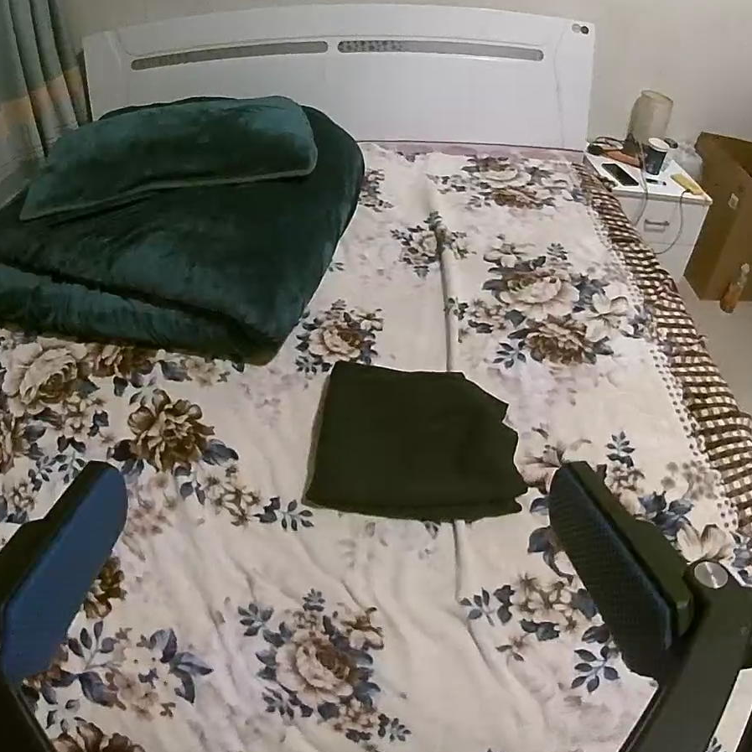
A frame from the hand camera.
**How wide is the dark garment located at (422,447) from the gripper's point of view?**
My estimate is 290mm.

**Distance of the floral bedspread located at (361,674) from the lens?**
It's 478mm away.

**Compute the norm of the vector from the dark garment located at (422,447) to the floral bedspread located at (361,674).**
Somewhere around 334mm.

